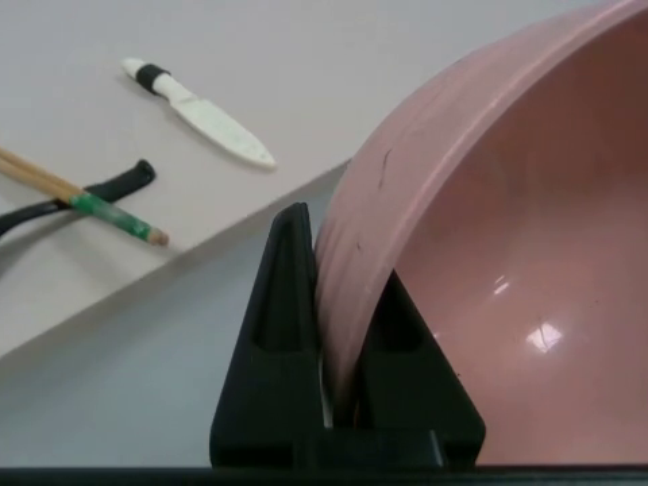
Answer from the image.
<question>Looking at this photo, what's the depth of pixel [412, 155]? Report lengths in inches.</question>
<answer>3.2in</answer>
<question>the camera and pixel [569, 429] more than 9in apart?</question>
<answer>no</answer>
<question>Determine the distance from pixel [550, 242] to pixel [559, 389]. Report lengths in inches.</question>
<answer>2.0in</answer>
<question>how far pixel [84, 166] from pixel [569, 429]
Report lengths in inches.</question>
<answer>12.7in</answer>
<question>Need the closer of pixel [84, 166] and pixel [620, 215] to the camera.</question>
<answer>pixel [620, 215]</answer>
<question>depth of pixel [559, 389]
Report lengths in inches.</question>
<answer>6.1in</answer>
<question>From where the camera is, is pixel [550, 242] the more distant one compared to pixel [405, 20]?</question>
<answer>no</answer>
